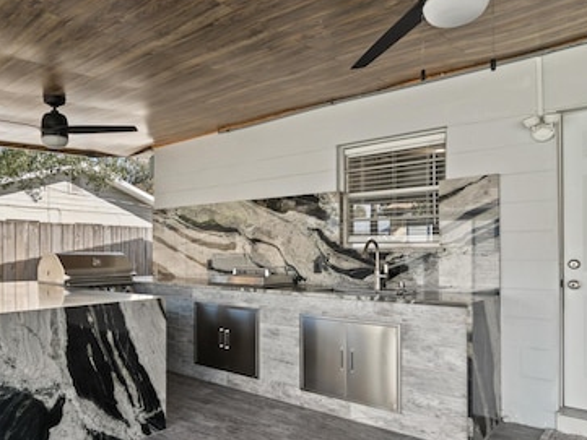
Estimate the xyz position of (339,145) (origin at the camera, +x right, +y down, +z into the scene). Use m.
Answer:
(0.37, -0.63, 4.40)

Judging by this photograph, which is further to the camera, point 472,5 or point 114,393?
point 114,393

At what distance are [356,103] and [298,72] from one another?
81 centimetres

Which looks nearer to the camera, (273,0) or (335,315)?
(273,0)

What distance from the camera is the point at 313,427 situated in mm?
3180

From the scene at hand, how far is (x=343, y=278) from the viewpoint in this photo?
4.24 metres

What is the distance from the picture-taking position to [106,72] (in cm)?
340

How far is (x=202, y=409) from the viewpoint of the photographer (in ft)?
11.2

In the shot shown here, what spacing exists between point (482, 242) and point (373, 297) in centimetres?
92

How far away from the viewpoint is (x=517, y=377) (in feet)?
11.4

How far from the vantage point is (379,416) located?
3248 millimetres

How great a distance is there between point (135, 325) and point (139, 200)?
642 cm

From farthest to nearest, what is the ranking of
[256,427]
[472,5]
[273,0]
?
[256,427], [273,0], [472,5]

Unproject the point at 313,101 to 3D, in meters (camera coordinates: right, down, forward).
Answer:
(0.14, -1.01, 4.38)

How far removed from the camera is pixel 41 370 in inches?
89.1

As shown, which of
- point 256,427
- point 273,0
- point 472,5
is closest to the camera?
point 472,5

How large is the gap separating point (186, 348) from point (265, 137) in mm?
2221

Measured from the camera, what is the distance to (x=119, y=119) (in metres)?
4.62

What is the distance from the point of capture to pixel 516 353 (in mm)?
3511

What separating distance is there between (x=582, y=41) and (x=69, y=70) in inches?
130

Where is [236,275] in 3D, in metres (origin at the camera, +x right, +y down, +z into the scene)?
(-0.57, 0.55, 4.67)

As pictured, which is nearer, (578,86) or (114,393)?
(114,393)

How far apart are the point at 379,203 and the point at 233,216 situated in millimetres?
1589
